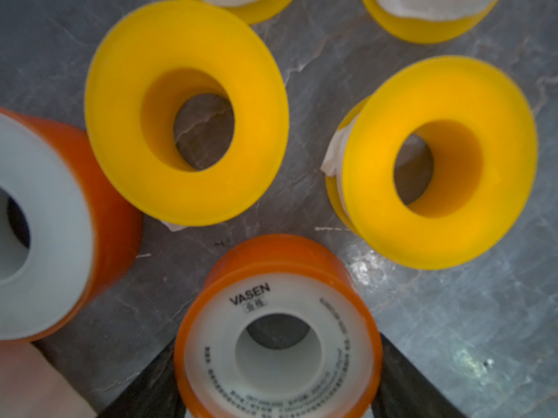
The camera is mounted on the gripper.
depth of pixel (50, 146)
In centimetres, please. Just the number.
6.6
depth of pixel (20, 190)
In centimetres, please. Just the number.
6.7
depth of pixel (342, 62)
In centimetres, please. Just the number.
8.7
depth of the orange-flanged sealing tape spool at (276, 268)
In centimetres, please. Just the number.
7.1
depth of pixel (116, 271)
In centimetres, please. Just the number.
8.6
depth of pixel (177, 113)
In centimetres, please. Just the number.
8.8
